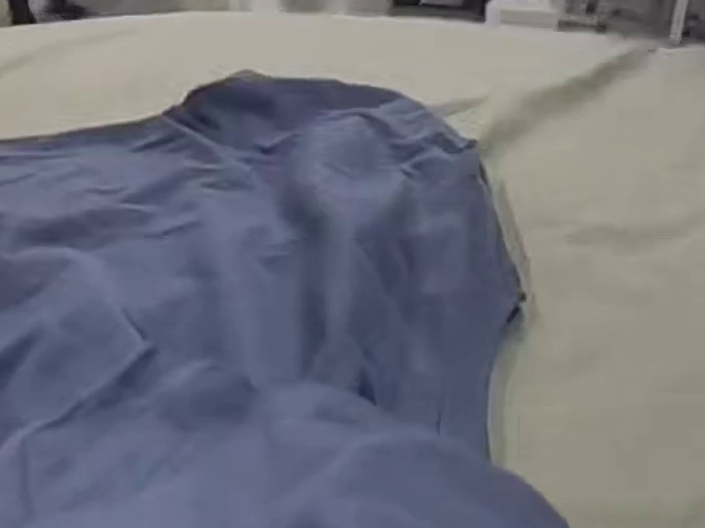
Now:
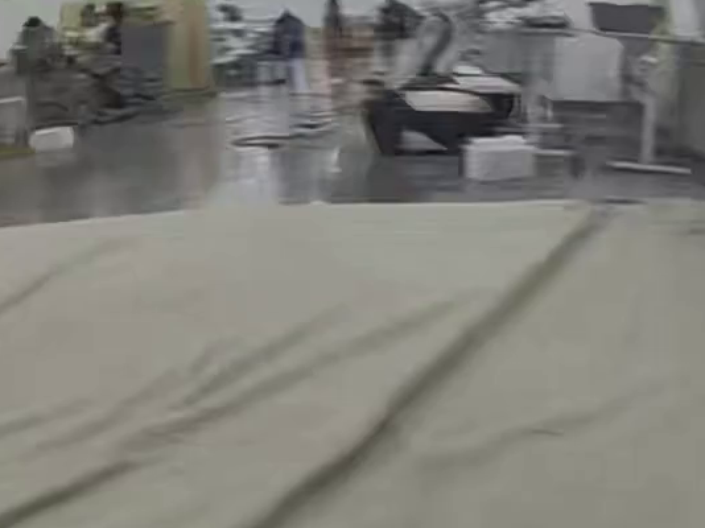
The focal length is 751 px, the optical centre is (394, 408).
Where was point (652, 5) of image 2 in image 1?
out of view
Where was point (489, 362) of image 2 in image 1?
[518, 160]
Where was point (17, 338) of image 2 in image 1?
out of view
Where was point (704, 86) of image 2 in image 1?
out of view
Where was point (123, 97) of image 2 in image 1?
out of view
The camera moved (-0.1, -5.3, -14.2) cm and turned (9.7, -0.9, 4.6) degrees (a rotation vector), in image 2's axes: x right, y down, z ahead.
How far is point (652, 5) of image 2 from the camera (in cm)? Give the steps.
Same point in image 1: out of view, so can't triangulate
Estimated depth ≈ 339.3 cm
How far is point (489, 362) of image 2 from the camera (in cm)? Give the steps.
Same point in image 1: (518, 160)
Lens distortion: too large to triangulate
Estimated depth ≈ 67.8 cm
